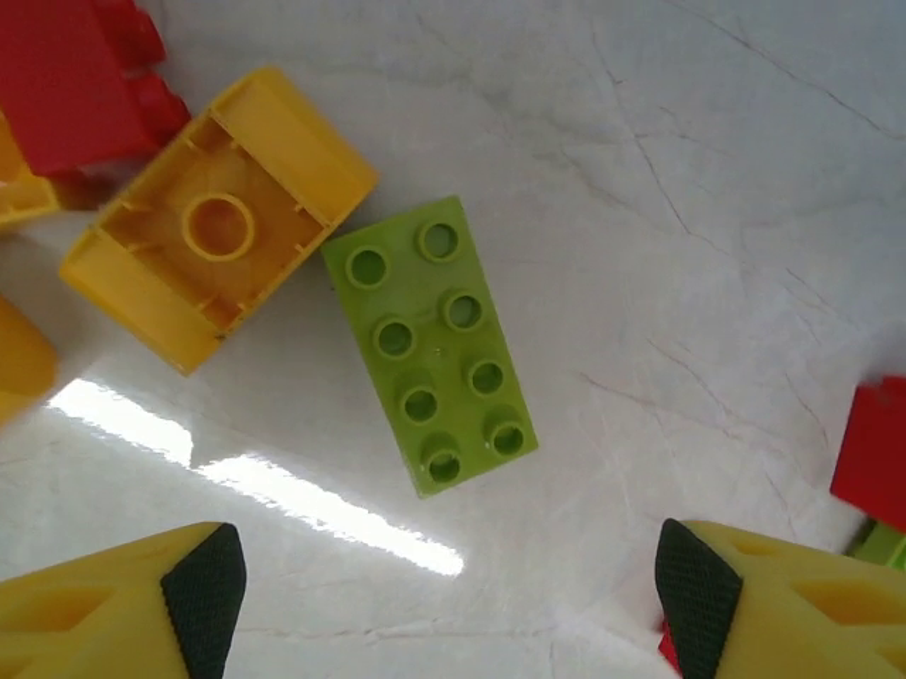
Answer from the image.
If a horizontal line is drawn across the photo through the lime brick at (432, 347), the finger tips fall below it.
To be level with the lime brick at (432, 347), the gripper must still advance 4.2 centimetres.
